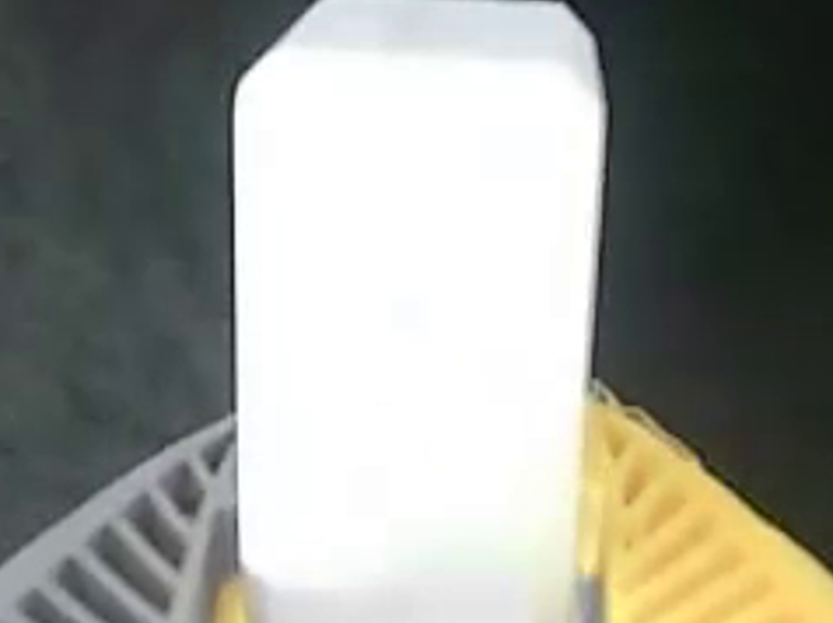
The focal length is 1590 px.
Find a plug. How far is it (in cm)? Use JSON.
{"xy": [414, 239], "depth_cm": 9.8}
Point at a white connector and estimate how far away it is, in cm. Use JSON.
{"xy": [414, 344], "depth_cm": 10.1}
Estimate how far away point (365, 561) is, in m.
0.106
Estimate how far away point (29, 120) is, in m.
0.137
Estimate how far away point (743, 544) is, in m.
0.107
